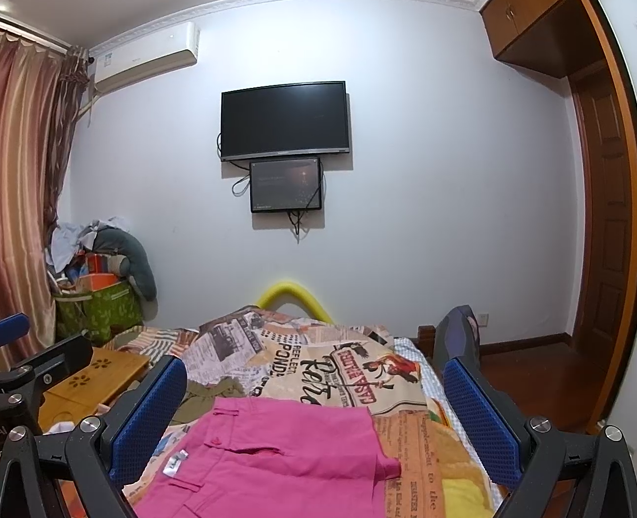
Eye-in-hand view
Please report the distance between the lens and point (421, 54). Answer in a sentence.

I'd say 1.56 m.

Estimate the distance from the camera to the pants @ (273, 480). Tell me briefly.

Estimated at 0.35 m.

